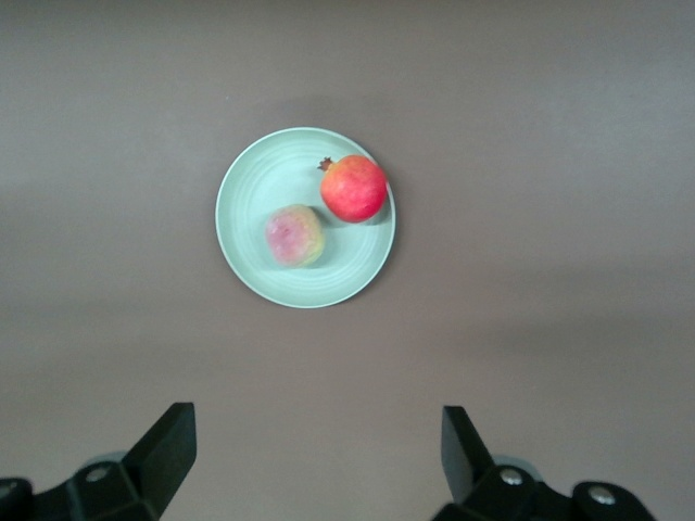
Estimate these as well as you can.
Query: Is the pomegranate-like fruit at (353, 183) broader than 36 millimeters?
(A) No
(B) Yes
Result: (B)
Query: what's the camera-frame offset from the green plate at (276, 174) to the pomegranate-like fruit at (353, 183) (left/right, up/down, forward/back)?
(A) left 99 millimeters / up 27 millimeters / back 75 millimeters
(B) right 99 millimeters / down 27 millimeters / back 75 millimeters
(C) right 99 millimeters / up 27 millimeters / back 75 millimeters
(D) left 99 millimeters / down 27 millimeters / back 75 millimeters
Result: (B)
